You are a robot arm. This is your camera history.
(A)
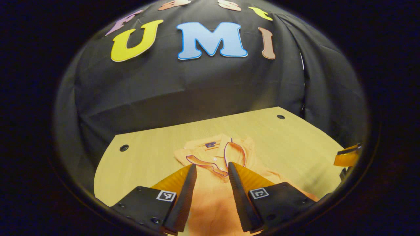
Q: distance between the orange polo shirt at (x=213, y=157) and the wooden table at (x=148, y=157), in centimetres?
about 24.7 centimeters
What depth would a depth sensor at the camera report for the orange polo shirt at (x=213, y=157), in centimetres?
about 31.8 centimeters
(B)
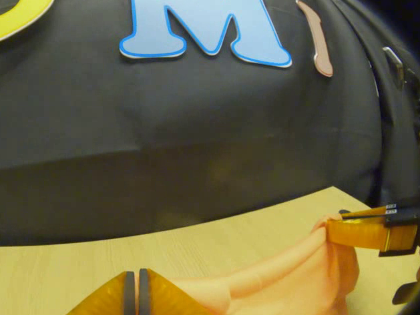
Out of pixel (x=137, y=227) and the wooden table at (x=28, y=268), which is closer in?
the wooden table at (x=28, y=268)
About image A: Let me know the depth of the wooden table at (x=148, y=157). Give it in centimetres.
about 32.3 centimeters
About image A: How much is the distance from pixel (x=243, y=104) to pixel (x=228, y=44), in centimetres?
about 42.0 centimeters
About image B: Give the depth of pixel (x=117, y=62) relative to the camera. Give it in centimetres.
about 30.5 centimeters
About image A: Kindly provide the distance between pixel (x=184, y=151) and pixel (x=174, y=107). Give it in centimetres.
about 30.5 centimeters
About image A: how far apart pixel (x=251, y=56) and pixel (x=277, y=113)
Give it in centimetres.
about 44.7 centimeters
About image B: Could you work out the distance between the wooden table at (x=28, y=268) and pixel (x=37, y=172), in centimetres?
about 20.3 centimeters
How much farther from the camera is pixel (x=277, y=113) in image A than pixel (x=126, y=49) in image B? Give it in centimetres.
27.9 centimeters
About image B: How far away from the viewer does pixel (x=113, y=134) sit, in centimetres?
about 32.5 centimeters
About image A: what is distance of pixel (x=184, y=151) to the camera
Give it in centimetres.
about 32.4 centimeters
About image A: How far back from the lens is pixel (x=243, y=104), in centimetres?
about 61.7 centimeters
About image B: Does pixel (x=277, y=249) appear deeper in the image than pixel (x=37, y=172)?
yes
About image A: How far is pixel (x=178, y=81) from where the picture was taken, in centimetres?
about 47.7 centimeters
